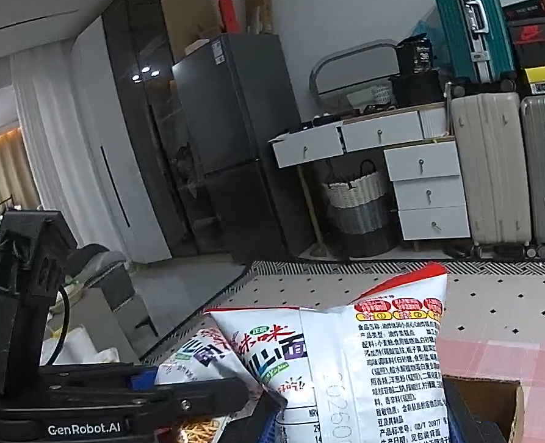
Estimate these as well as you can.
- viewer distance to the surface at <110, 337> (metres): 1.3
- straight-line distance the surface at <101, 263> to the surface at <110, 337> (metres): 0.6
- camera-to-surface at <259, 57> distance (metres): 2.2
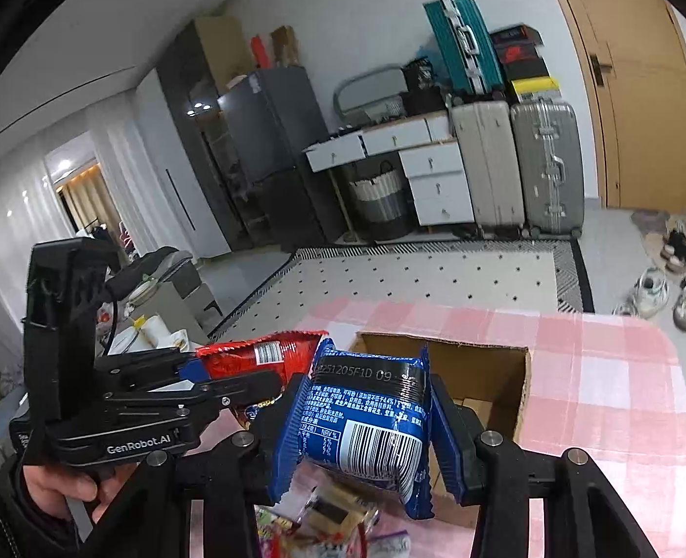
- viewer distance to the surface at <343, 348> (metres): 0.5
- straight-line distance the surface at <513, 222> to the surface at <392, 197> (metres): 0.8
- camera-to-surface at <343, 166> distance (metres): 2.1
